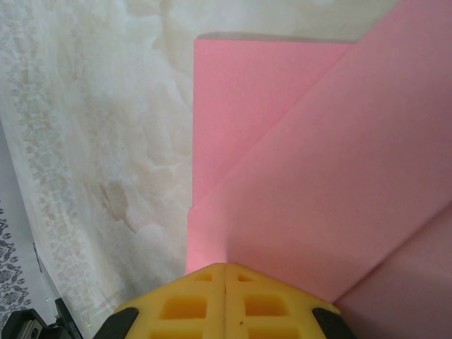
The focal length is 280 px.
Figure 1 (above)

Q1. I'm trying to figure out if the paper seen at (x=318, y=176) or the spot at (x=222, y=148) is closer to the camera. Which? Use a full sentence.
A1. In the depth comparison of the paper seen at (x=318, y=176) and the spot at (x=222, y=148), the closer one is the paper seen at (x=318, y=176).

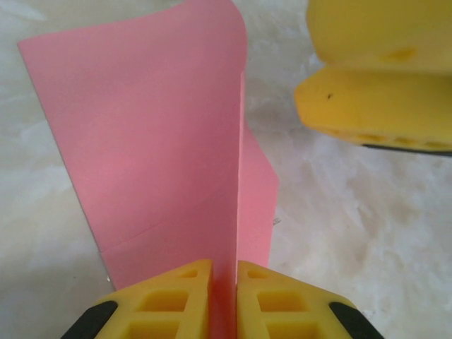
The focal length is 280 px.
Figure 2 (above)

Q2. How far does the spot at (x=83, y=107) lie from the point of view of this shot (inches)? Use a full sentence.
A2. The range from the camera to the spot at (x=83, y=107) is 4.6 in.

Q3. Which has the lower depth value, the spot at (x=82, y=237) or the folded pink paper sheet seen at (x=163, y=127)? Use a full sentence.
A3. Looking at the spot at (x=82, y=237) and the folded pink paper sheet seen at (x=163, y=127), what sits nearer the lens is the spot at (x=82, y=237).

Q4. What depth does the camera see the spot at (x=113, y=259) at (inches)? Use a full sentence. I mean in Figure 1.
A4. The distance between the lens and the spot at (x=113, y=259) is 7.5 in.

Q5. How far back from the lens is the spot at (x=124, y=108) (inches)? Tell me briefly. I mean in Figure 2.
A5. The spot at (x=124, y=108) is at a depth of 4.9 in.

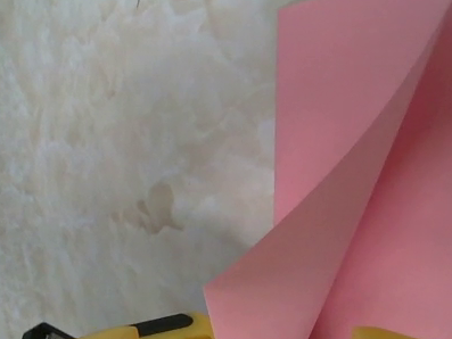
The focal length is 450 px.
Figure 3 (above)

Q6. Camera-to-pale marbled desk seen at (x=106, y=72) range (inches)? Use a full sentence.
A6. Measured from the camera, the pale marbled desk seen at (x=106, y=72) is 10.6 in away.

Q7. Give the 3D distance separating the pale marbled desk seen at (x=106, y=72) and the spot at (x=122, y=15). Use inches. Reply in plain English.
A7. Straight-line distance, the pale marbled desk seen at (x=106, y=72) to the spot at (x=122, y=15): 1.5 in.

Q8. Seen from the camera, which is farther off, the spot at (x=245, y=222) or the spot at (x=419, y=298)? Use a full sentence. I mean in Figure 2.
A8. Between the spot at (x=245, y=222) and the spot at (x=419, y=298), the object deeper in the scene is the spot at (x=419, y=298).

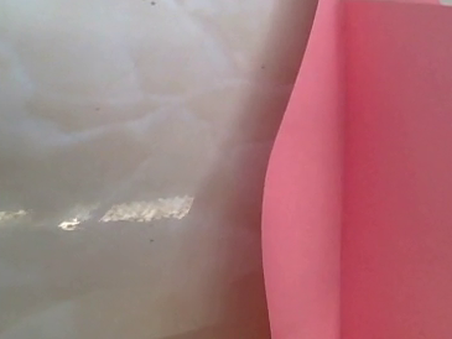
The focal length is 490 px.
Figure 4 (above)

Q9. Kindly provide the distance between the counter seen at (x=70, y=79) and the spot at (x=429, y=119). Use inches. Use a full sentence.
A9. The spot at (x=429, y=119) lies at a distance from the counter seen at (x=70, y=79) of about 2.8 in.

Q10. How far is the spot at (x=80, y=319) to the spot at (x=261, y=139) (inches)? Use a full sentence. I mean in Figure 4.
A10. The estimated distance from the spot at (x=261, y=139) to the spot at (x=80, y=319) is 2.1 in.

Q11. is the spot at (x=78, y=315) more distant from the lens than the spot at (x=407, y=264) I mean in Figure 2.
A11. No

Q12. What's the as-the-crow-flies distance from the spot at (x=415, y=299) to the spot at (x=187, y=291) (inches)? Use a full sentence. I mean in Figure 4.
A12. distance from the spot at (x=415, y=299) to the spot at (x=187, y=291) is roughly 2.0 in

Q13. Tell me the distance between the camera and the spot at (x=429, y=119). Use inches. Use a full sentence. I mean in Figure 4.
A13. From where the picture was taken, the spot at (x=429, y=119) is about 3.9 in away.

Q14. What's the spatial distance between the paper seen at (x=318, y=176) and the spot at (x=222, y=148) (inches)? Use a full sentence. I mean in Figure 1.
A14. distance from the paper seen at (x=318, y=176) to the spot at (x=222, y=148) is roughly 1.2 in

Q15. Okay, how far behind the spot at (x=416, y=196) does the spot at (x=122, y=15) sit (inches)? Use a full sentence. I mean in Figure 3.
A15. With the spot at (x=416, y=196) set to zero depth, the spot at (x=122, y=15) sits at 4.6 in.

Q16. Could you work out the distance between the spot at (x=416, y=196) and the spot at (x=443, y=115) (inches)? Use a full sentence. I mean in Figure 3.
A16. In the real scene, the spot at (x=416, y=196) and the spot at (x=443, y=115) are separated by 1.0 in, point to point.

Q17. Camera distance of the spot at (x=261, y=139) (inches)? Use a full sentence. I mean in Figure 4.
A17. From where the picture was taken, the spot at (x=261, y=139) is about 4.3 in away.

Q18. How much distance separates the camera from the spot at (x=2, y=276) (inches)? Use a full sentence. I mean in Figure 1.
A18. The camera is separated from the spot at (x=2, y=276) by 22.4 in.

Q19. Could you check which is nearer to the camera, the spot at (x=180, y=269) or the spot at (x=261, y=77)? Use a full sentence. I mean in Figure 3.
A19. In the comparison between the spot at (x=180, y=269) and the spot at (x=261, y=77), the closer to the camera is the spot at (x=261, y=77).

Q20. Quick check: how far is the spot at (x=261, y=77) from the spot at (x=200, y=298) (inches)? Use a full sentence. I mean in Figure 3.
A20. Between the spot at (x=261, y=77) and the spot at (x=200, y=298), the distance is 4.4 in.

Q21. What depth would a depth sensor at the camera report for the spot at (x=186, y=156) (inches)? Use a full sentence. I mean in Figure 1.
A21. The photo places the spot at (x=186, y=156) at a depth of 3.8 in.

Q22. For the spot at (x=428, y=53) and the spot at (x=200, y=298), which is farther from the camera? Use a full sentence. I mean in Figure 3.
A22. Of the spot at (x=428, y=53) and the spot at (x=200, y=298), the one farther from the camera is the spot at (x=200, y=298).

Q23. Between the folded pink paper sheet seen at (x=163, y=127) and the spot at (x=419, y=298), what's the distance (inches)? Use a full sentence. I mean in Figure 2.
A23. The distance of the folded pink paper sheet seen at (x=163, y=127) from the spot at (x=419, y=298) is about 7.0 in.

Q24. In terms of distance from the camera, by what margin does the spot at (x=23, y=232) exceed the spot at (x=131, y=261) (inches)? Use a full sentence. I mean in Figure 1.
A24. Compared with the spot at (x=131, y=261), the spot at (x=23, y=232) is farther from the lens by 16.0 in.

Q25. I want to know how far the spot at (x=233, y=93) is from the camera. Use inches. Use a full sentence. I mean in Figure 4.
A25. The range from the camera to the spot at (x=233, y=93) is 4.2 in.

